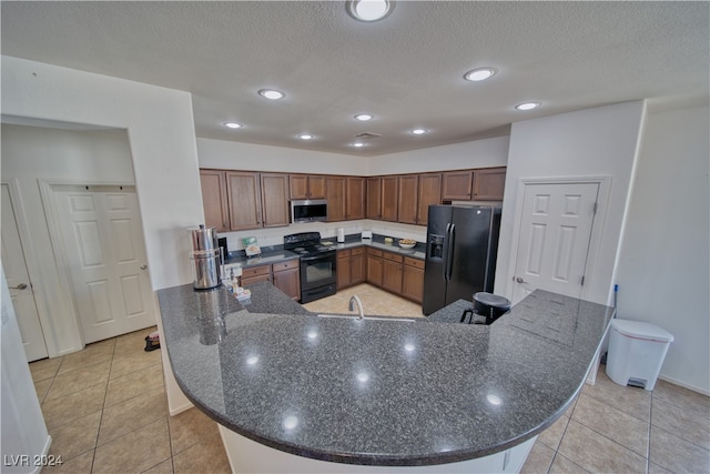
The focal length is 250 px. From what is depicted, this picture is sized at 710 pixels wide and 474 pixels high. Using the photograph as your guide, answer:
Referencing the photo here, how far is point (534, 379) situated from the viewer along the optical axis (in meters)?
1.03

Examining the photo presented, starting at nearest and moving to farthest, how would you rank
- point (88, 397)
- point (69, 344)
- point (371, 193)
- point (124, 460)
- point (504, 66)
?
point (504, 66) < point (124, 460) < point (88, 397) < point (69, 344) < point (371, 193)

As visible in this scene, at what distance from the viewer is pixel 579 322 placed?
154cm

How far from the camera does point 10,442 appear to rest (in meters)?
1.48

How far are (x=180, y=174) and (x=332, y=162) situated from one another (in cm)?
309

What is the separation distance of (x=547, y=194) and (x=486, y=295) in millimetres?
1415

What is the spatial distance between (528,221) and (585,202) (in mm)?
471

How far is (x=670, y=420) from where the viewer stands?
2.06 m

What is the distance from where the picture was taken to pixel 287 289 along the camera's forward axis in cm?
393

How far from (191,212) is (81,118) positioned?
81 cm

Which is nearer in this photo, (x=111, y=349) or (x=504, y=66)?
(x=504, y=66)

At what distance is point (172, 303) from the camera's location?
172cm

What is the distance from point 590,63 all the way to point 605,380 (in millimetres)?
2873

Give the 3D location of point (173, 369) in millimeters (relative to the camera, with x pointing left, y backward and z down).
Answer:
(760, -1067, 553)

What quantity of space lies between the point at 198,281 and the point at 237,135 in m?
2.20

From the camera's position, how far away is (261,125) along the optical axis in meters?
2.81

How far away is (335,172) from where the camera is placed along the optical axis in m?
4.79

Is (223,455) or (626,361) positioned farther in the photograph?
(626,361)

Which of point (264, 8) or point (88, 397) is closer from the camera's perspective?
point (264, 8)

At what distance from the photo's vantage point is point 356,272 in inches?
191

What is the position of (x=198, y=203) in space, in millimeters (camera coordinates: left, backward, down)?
(1249, -2025, -265)

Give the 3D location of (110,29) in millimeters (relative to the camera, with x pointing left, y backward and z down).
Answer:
(1112, -1157, -943)

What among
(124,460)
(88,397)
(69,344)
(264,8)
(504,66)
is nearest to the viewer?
(264,8)
